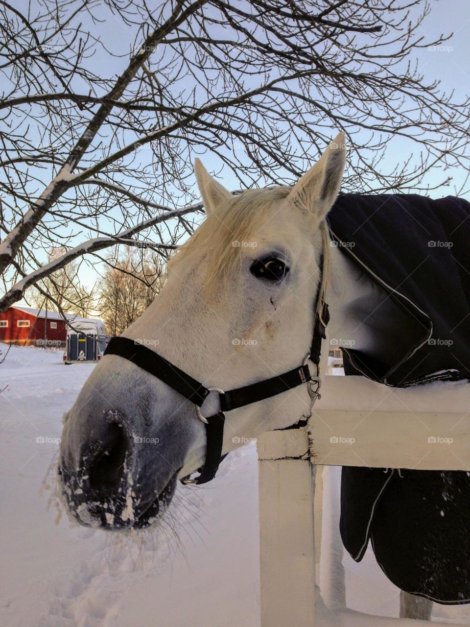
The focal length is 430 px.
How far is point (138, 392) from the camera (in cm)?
60.1
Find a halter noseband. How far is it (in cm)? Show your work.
Pixel: (226, 396)
Edges: (104, 353), (318, 370)
Span in the image = √((318 − 104)² + (370 − 353)²) = 215 px
True span ≈ 33.0 cm
Distance = focal length × true span / span in the image = 430 × 33.0 / 215 = 66.0 cm
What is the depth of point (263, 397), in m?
0.687
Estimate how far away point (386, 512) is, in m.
0.924
